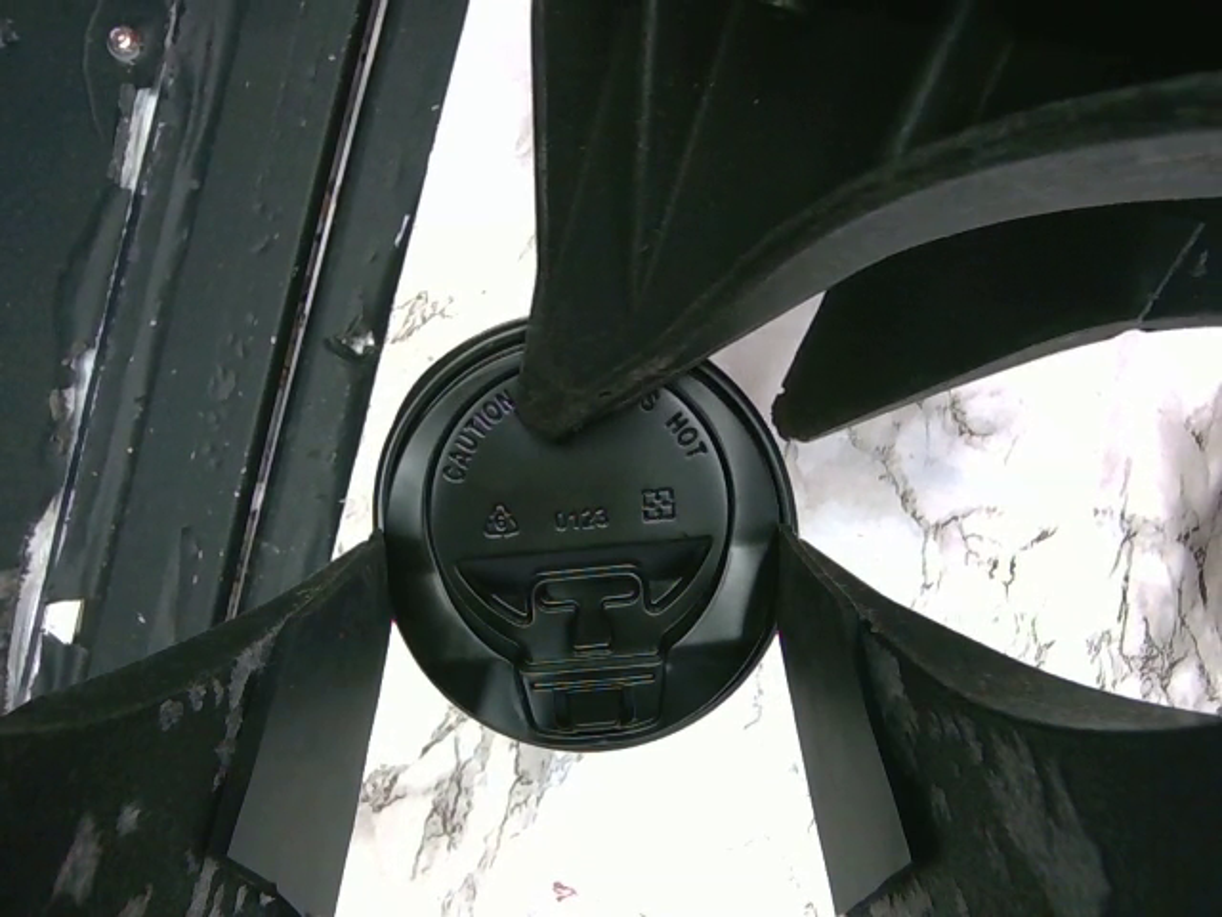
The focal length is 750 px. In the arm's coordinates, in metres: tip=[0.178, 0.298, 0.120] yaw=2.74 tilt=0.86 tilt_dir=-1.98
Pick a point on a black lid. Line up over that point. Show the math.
Black lid: pixel (583, 577)
Where the gripper would land: (585, 561)
Offset right in the image ~ 0.000 m
Offset up in the image ~ -0.002 m
Image right, in the arm's axes = (cos(yaw), sin(yaw)) = (cos(2.74), sin(2.74)) = (-0.920, 0.391)
Image up, in the arm's axes = (-sin(yaw), cos(yaw)) = (-0.391, -0.920)
Move = offset right * image right + offset up * image up = 0.000 * (-0.920, 0.391) + (-0.002) * (-0.391, -0.920) = (0.001, 0.002) m
Target = tip + move = (0.178, 0.298) + (0.001, 0.002) = (0.179, 0.300) m
Length of the move = sqrt(0.001**2 + 0.002**2) = 0.002 m
Lined up already (within 0.02 m)? 0.002 < 0.02, so yes
